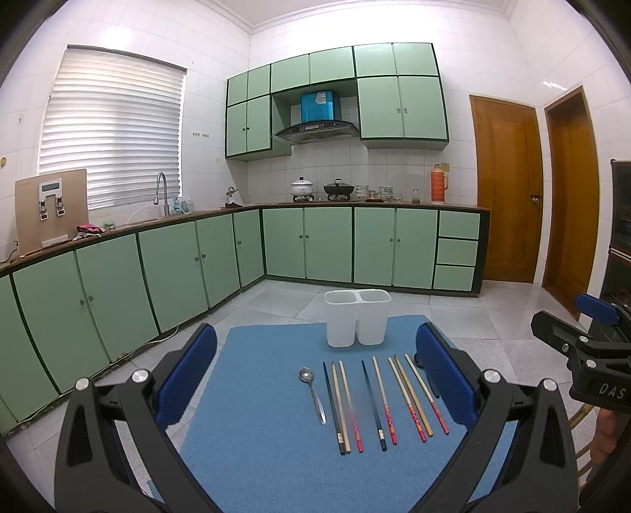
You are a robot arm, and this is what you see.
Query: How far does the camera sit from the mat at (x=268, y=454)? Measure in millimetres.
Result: 275 mm
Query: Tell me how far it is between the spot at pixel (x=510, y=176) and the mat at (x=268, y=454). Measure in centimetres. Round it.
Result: 290 cm
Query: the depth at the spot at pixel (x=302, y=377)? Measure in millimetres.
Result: 452 mm
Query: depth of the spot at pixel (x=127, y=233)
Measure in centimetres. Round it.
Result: 109 cm
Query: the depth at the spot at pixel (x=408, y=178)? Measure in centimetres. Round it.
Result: 231 cm
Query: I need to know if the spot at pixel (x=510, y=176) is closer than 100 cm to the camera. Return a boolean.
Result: false
